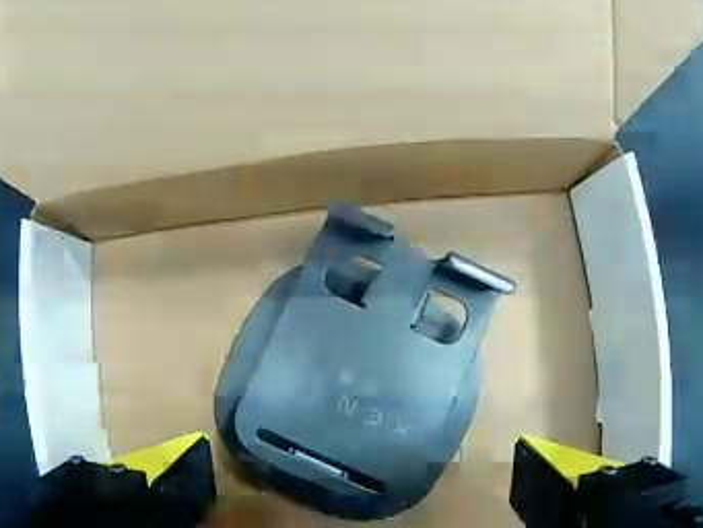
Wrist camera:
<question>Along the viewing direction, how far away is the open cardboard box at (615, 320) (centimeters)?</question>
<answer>Somewhere near 12.6 cm.</answer>
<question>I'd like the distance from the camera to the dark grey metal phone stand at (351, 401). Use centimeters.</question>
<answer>I'd say 12.0 cm.</answer>
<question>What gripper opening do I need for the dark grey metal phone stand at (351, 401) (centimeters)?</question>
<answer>Approximately 7.7 cm.</answer>
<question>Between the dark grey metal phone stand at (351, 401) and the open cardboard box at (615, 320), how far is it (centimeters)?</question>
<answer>They're about 8.9 cm apart.</answer>
